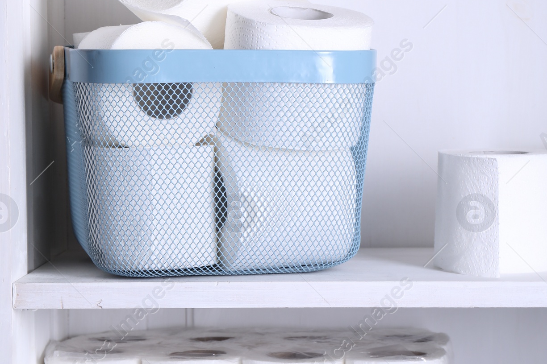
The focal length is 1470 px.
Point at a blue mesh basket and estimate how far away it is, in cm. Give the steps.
Position in the image: (216, 159)
Opposite edges: (68, 161), (364, 156)
Size in the image = sqrt((364 - 68)**2 + (161 - 156)**2) = 296 px
Real size ~ 23.5 cm
Distance from the camera = focal length * real size / size in the image = 1470 * 23.5 / 296 = 116.7 cm
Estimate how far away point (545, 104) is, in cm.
134.4
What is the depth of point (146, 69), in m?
1.136
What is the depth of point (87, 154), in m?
1.170
